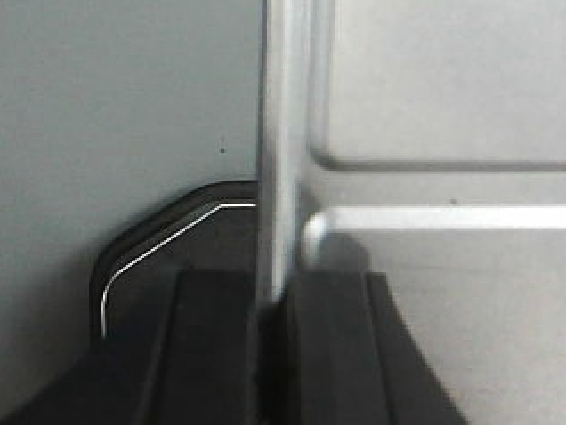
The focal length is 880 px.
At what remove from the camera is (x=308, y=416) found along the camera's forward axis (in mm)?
84

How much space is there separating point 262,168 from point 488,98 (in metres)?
0.036

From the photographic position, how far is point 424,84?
0.408 feet

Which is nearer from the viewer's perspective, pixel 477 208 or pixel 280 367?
pixel 280 367

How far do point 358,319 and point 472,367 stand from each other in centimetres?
5.0

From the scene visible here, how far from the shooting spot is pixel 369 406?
8.6 centimetres

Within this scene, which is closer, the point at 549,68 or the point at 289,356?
the point at 289,356

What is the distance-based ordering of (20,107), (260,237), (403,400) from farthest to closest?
(20,107)
(260,237)
(403,400)

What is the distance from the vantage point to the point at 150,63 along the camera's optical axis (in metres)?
0.905

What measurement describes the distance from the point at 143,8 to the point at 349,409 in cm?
85.2

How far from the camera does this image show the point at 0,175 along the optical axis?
0.919 meters

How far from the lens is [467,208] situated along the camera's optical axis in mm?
130

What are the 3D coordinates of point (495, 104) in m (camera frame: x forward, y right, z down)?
(0.127, 0.031, -0.016)

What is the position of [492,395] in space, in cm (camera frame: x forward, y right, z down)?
(14.6, 3.4, 2.9)

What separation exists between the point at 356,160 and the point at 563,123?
0.031 metres

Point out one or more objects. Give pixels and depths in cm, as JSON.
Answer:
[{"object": "tray", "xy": [557, 32], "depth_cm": 12.5}]

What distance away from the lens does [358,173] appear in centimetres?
12.6

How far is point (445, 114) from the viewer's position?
0.126m
